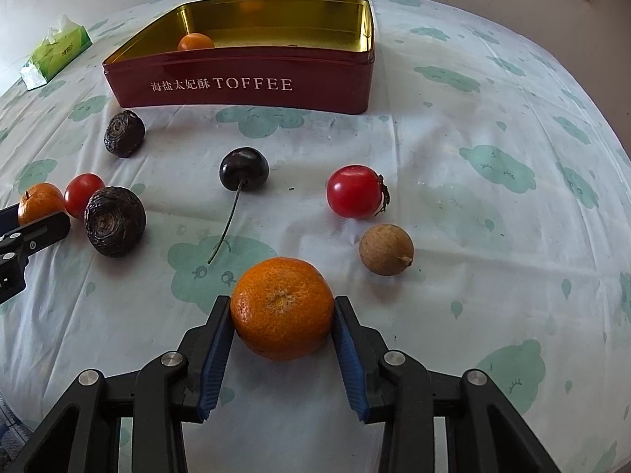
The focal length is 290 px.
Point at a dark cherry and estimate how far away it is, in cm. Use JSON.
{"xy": [245, 165], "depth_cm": 15.2}
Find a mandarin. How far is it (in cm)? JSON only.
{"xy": [281, 300], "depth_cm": 10.1}
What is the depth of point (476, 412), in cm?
4.9
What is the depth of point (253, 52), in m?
0.168
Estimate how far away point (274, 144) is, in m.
0.184
